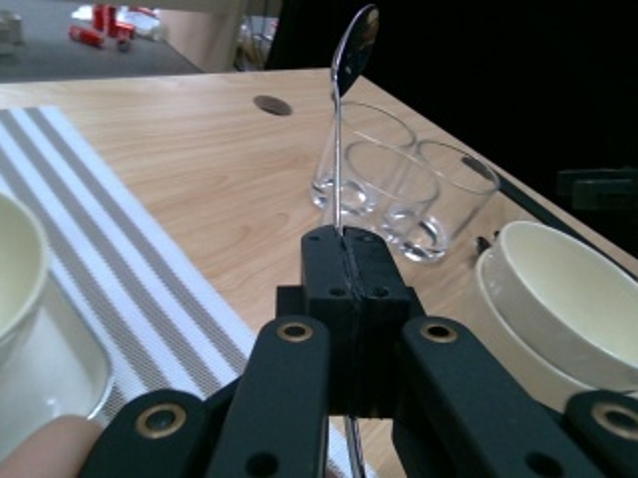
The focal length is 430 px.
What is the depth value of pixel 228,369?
0.245 m
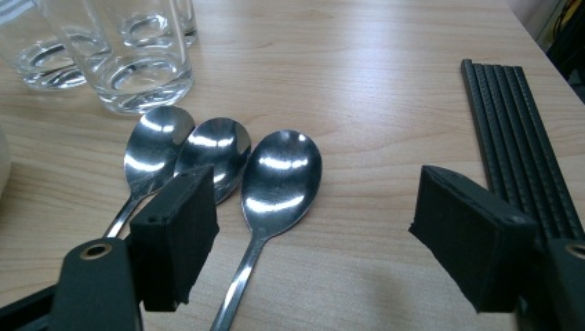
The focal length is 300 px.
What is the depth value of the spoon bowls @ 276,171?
0.134 m
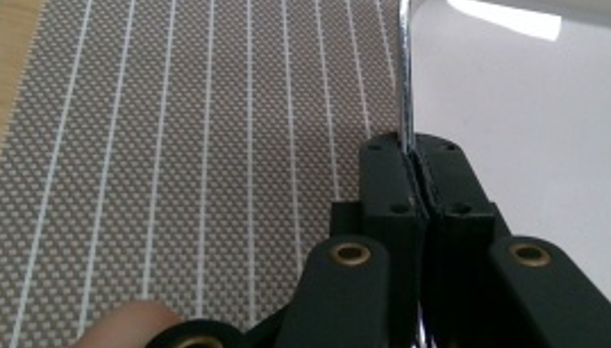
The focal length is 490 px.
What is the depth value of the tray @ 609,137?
0.137 m
